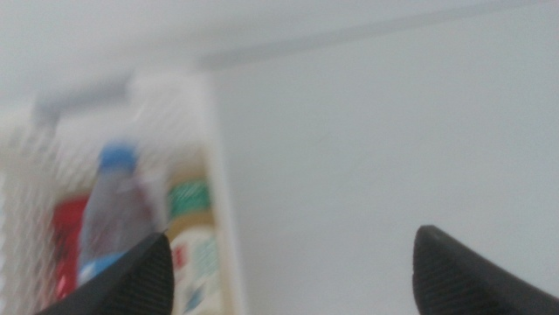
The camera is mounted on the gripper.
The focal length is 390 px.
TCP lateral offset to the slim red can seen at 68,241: left 8.1 in
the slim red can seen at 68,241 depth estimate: 15.1 in
